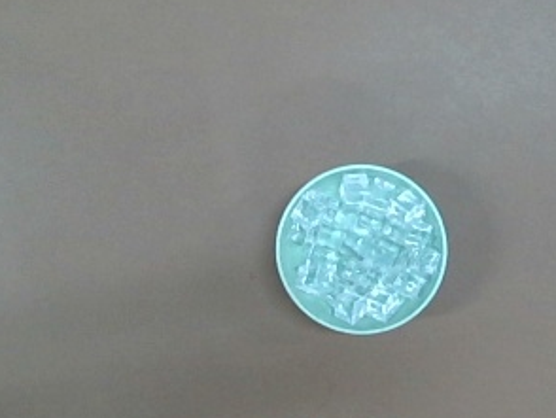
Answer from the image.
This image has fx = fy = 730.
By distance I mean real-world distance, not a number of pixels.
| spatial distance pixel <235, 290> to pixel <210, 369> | 0.075 meters. |
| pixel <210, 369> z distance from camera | 0.651 meters. |
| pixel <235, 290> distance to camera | 0.641 meters. |
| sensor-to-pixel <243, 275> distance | 0.639 meters. |
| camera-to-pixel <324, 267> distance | 0.588 meters. |
